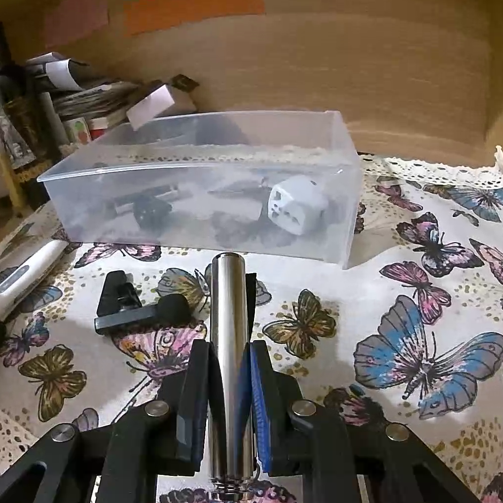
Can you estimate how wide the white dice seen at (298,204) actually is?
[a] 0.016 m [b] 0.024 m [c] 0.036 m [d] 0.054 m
c
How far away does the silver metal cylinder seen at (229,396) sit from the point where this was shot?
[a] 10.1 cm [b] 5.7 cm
a
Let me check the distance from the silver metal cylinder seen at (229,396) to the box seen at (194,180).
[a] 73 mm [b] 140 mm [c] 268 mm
b
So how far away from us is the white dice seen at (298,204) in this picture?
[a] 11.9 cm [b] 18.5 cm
b
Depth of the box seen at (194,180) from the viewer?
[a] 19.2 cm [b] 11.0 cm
a
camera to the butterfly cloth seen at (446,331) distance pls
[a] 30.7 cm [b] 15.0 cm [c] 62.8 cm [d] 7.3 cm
b
